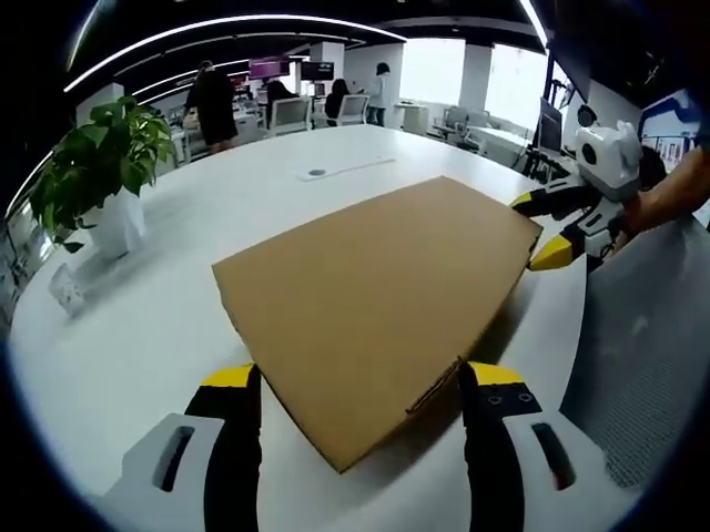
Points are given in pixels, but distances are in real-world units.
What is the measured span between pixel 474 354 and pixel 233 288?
0.714ft

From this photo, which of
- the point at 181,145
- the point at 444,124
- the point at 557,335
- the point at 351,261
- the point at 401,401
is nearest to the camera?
the point at 401,401

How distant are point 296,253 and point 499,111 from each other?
17.328 ft

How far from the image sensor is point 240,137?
2.366m

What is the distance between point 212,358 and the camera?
18.4 centimetres

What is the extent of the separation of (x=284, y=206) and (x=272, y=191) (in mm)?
87

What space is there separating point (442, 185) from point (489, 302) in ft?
0.554

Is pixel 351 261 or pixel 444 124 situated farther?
pixel 444 124

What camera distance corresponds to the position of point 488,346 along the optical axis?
0.209m

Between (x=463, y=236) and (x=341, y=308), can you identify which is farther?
(x=463, y=236)

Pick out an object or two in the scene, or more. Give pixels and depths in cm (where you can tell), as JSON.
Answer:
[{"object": "white round table", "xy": [166, 299], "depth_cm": 22.8}, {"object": "closed brown cardboard shoe box", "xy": [377, 288], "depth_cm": 13.4}, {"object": "potted plant", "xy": [94, 167]}, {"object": "grey mesh chair", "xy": [649, 331]}]

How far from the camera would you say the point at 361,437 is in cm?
7.5

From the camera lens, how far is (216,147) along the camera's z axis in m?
2.040

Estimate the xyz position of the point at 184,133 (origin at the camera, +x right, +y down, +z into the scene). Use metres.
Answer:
(-2.133, -1.572, 1.862)

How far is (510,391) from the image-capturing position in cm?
7.2

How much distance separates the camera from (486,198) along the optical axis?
248mm

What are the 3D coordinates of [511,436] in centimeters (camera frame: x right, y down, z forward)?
(4.8, 5.5, 4.8)

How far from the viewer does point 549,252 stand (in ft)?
0.540
